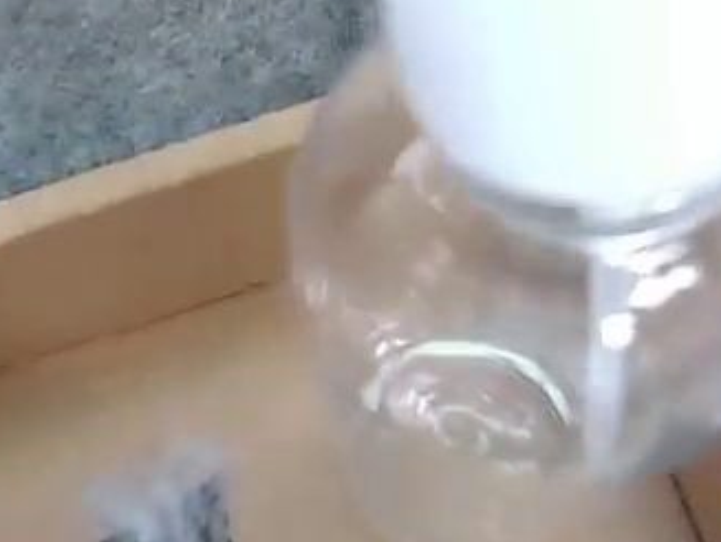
**Question:** Is the surface at (140, 454) out past 10 cm from the camera? (Y/N)
**Answer:** Y

**Question:** Work out how far the surface at (168, 177) is from the surface at (140, 454). In centimetres, please.
**Answer:** Somewhere around 5 cm.

**Question:** ok so the surface at (347, 42) and the surface at (360, 527), which one is further away from the camera in this shot
**Answer:** The surface at (347, 42) is farther.

**Question:** Answer this for the image: the surface at (292, 64) closer to the camera than the surface at (336, 426)? (Y/N)
**Answer:** N

**Question:** What is the depth value of the surface at (192, 179) in centimetres?
**Answer:** Close to 13 cm.

